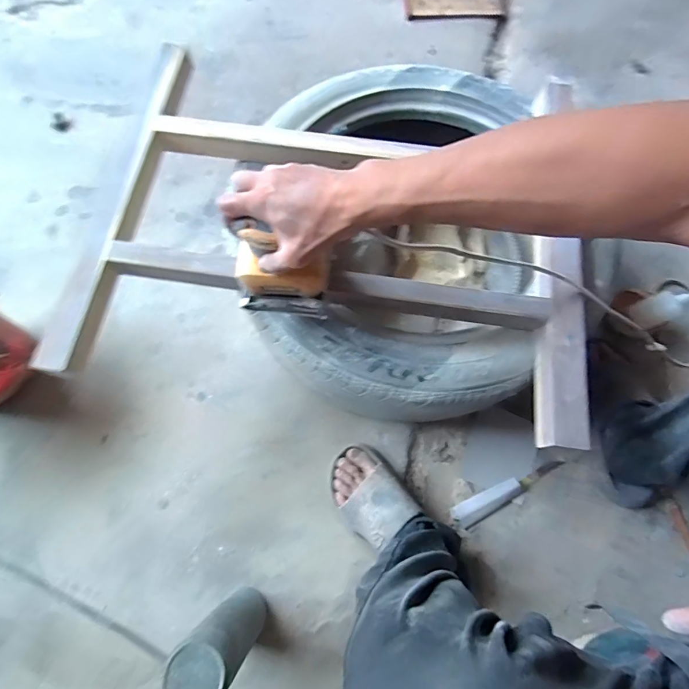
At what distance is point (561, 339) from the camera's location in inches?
19.00

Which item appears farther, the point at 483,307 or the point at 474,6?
the point at 474,6

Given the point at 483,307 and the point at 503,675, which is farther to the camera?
the point at 483,307

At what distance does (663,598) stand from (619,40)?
1.243 meters

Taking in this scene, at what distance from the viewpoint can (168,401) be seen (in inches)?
27.71

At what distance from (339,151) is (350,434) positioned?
1.477 feet

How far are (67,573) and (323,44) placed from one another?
1.267m

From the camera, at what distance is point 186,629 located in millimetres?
580

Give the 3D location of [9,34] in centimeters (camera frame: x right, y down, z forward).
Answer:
(-91.0, -84.0, 106.5)

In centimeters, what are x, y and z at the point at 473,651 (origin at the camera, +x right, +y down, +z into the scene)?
(6.5, 15.4, 19.9)

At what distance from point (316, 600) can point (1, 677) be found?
1.560 ft

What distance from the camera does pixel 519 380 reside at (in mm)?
522

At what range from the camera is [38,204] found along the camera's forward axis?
33.79 inches

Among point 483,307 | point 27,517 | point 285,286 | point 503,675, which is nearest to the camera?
point 503,675

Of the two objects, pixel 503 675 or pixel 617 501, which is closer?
pixel 503 675

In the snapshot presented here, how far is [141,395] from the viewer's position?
2.319ft

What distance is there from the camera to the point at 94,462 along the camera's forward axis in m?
0.670

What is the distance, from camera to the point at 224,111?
0.976m

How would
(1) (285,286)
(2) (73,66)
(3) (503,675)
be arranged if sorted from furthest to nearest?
(2) (73,66), (1) (285,286), (3) (503,675)

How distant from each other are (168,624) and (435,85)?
959 millimetres

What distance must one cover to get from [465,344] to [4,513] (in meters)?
0.791

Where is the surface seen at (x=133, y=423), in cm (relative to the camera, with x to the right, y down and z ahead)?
(-37.3, 14.0, 69.2)

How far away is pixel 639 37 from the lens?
1022 mm
